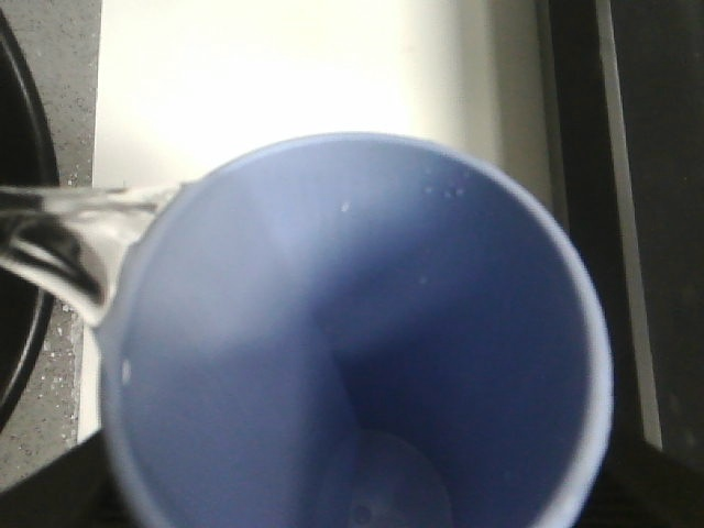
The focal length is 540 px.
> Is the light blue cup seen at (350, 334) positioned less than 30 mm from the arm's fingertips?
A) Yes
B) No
A
